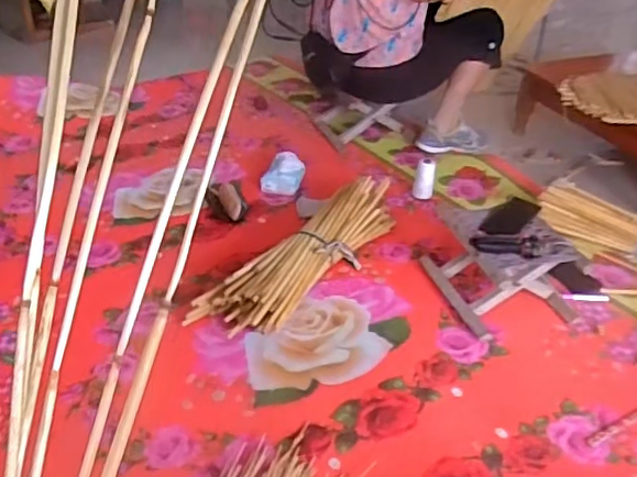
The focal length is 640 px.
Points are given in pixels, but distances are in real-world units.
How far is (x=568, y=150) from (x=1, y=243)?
172.4 cm

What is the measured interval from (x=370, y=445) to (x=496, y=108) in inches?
61.04

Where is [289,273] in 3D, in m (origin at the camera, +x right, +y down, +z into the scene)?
(-0.061, 0.073, 1.347)

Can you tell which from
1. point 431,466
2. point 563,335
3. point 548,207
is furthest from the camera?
point 548,207

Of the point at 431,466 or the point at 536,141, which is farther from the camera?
the point at 536,141

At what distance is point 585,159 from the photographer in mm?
2067

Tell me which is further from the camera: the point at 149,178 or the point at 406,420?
the point at 149,178

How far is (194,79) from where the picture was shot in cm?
253.6

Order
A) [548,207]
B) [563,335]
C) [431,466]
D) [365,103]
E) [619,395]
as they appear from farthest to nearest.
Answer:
[365,103] → [548,207] → [563,335] → [619,395] → [431,466]

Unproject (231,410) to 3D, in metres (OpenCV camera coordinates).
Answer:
(-0.157, 0.310, 1.146)

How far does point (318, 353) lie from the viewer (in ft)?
4.159

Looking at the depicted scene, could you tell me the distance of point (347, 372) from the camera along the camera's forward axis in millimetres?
1241

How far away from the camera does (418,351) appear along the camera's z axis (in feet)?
4.287

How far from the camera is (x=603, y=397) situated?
3.980ft

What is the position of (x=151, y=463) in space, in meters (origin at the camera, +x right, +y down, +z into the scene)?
(-0.277, 0.373, 1.052)

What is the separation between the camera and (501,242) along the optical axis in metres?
1.343

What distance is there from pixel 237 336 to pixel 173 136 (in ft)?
3.527

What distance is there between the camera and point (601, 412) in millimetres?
1179

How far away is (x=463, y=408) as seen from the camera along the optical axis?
1.197 metres

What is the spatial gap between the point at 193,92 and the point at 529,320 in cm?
163.1

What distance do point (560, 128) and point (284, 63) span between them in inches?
42.95

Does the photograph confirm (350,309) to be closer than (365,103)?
Yes

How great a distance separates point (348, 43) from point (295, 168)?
0.388 metres
